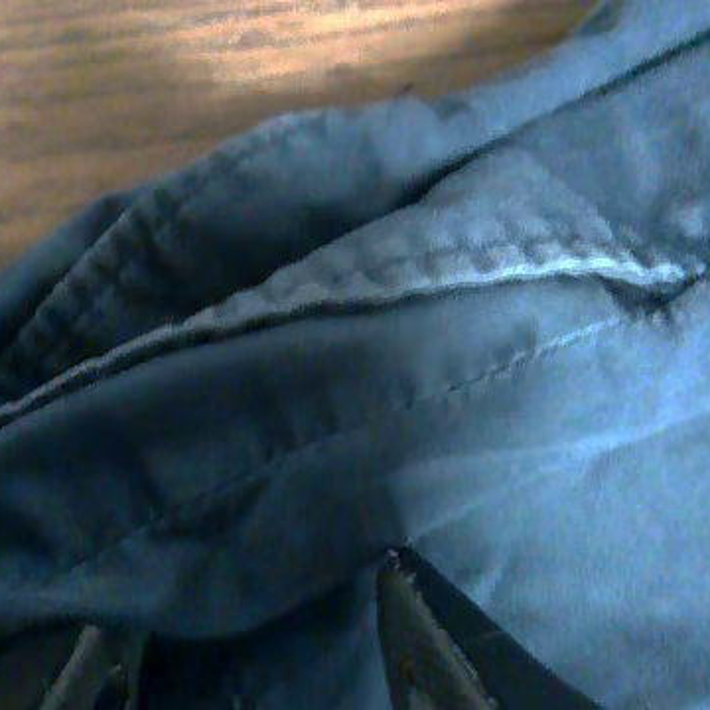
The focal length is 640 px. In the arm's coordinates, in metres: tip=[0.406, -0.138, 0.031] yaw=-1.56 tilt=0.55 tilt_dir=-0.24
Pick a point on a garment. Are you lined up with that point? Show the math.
Garment: at (476, 328)
Spot straight below the gripper: (246, 564)
Gap right in the image ≈ 0.039 m
Gap up in the image ≈ 0.041 m
Image right, in the arm's axes = (cos(yaw), sin(yaw)) = (cos(-1.56), sin(-1.56)) = (0.011, -1.000)
Image up, in the arm's axes = (-sin(yaw), cos(yaw)) = (1.000, 0.011)
Move = gap right * image right + gap up * image up = 0.039 * (0.011, -1.000) + 0.041 * (1.000, 0.011) = (0.041, -0.039) m
Target = tip + move = (0.406, -0.138) + (0.041, -0.039) = (0.447, -0.177) m
Length of the move = sqrt(0.041^2 + (-0.039)^2) = 0.057 m
Lined up (within 0.02 m)? 0.057 >= 0.02, so no
